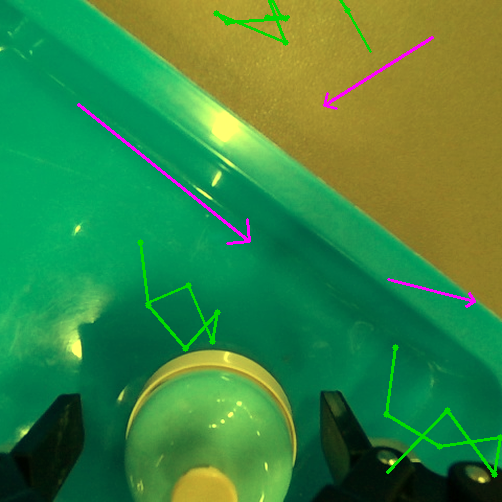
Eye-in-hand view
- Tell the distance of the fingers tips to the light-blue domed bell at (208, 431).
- About 0.03 m straight-line.
